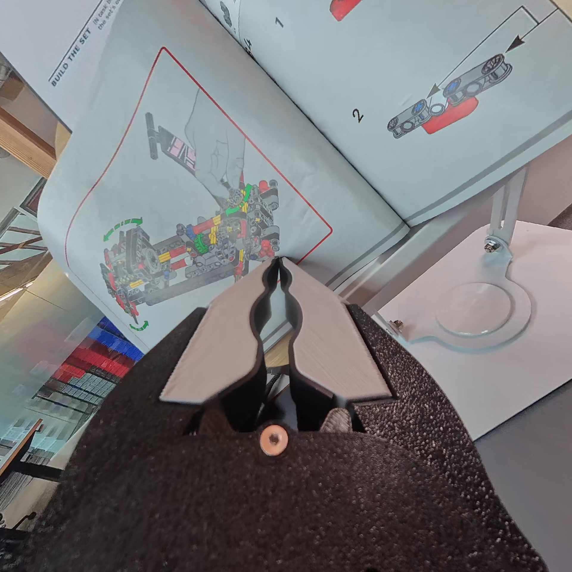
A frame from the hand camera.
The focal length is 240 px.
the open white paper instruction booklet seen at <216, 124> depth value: 13 centimeters
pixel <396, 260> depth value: 13 centimeters
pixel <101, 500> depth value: 4 centimeters
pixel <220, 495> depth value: 4 centimeters
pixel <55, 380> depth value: 394 centimeters
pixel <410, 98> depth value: 11 centimeters
